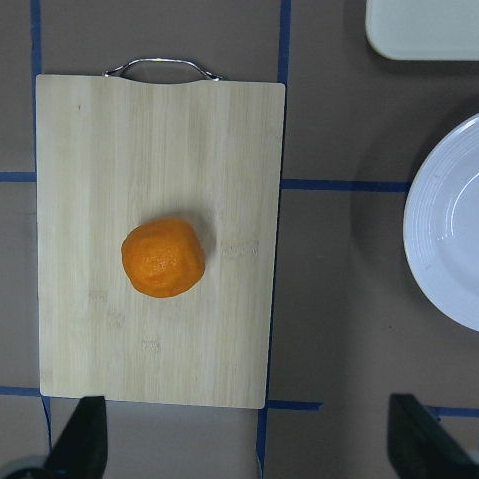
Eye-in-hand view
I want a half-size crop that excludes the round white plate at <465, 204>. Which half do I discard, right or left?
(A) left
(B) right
B
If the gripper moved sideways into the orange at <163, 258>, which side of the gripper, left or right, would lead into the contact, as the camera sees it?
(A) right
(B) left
B
